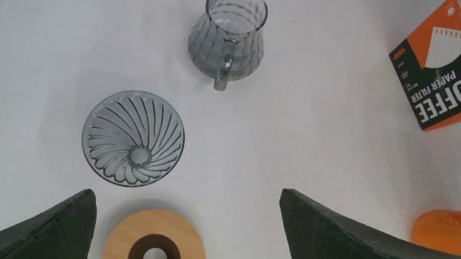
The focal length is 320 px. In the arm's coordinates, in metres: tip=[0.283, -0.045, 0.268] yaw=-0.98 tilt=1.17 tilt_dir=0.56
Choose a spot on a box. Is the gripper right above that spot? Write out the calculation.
Box: pixel (445, 58)
Spot straight below the gripper: (175, 229)
Gap right in the picture ≈ 0.338 m
Gap up in the picture ≈ 0.208 m
Picture right, in the arm's axes = (cos(yaw), sin(yaw)) = (cos(-0.98), sin(-0.98)) = (0.557, -0.830)
Picture up, in the arm's axes = (-sin(yaw), cos(yaw)) = (0.830, 0.557)
Move = gap right × picture right + gap up × picture up = 0.338 × (0.557, -0.830) + 0.208 × (0.830, 0.557) = (0.361, -0.165) m
Goal = tip + move = (0.283, -0.045) + (0.361, -0.165) = (0.644, -0.210) m
Length of the move = √(0.361² + (-0.165)²) = 0.397 m
Lined up (within 0.02 m)? 0.397 ≥ 0.02, so no
